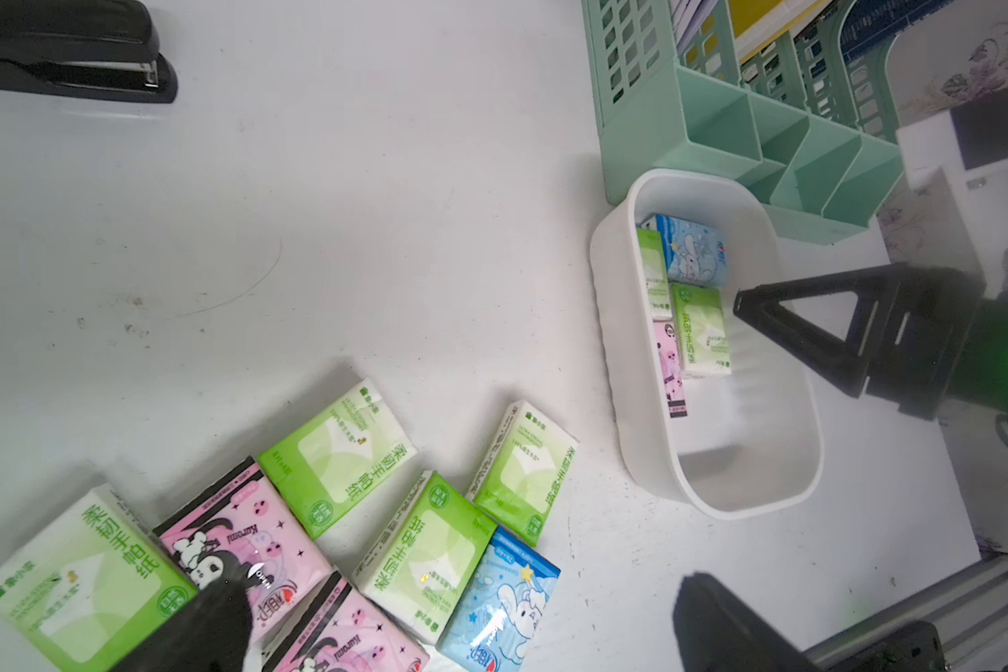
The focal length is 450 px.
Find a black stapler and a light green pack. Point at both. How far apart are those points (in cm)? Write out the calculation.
Black stapler: at (52, 43), depth: about 23.7 cm
Light green pack: at (349, 448), depth: about 25.9 cm
Offset across the image: about 25.3 cm
Depth offset = 25.9 - 23.7 = 2.2 cm
Total distance = sqrt(offset across the image^2 + depth offset^2) = sqrt(25.3^2 + 2.2^2) = 25.4 cm
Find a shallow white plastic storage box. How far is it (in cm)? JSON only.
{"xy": [736, 459], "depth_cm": 38.7}
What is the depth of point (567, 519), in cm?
33.3
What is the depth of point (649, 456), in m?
0.324
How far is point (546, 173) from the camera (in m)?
0.394
